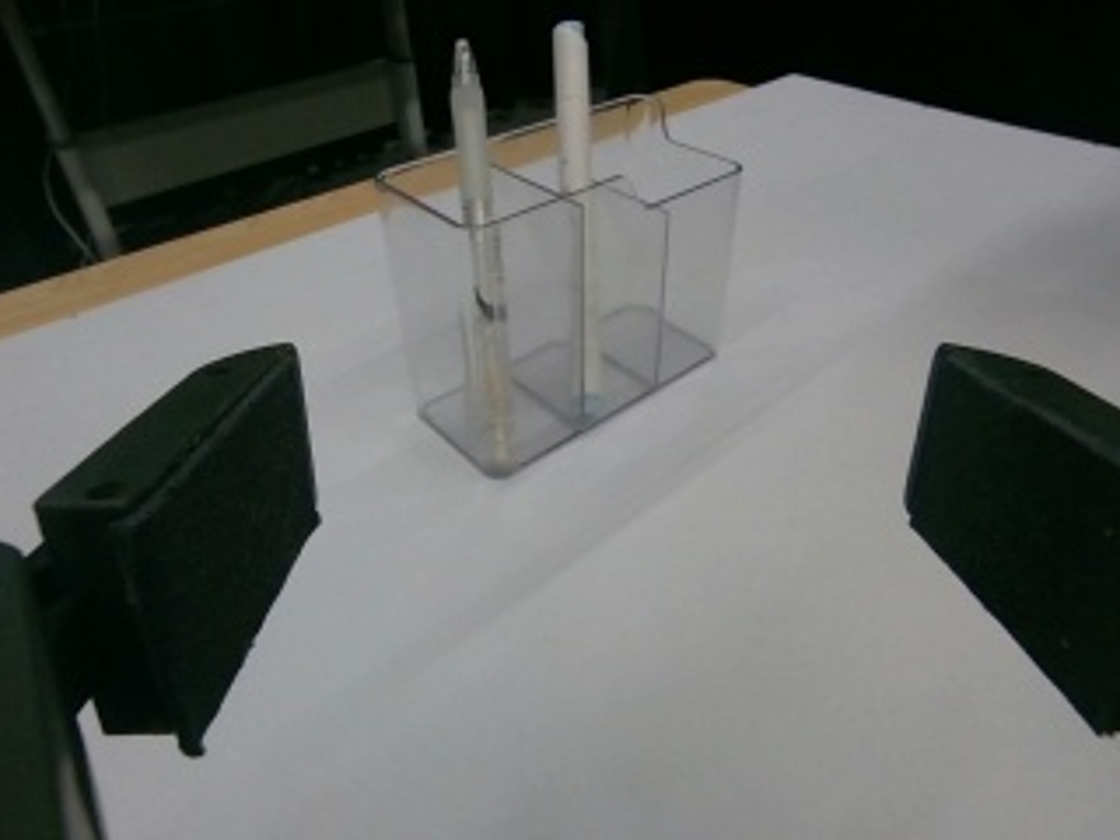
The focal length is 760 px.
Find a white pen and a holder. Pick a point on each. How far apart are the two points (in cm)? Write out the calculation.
White pen: pixel (488, 341), depth ≈ 25.1 cm
Holder: pixel (537, 358), depth ≈ 26.5 cm
Difference across the image ≈ 1.6 cm
Depth difference = 26.5 - 25.1 = 1.4 cm
Straight-line distance = √(difference across the image² + depth difference²) = √(1.6² + 1.4²) = 2.1 cm
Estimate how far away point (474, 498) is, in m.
0.279
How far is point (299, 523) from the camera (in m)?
0.099
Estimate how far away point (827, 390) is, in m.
0.323
